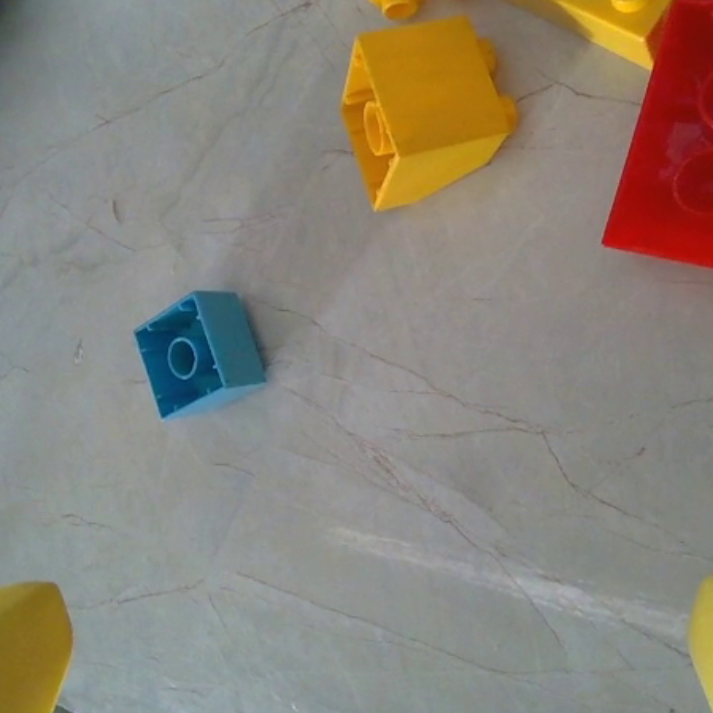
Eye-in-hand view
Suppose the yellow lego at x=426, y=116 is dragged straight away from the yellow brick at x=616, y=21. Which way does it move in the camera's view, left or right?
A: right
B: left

B: left

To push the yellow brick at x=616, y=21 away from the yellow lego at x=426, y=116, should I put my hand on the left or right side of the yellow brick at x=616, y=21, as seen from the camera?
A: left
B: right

A: left

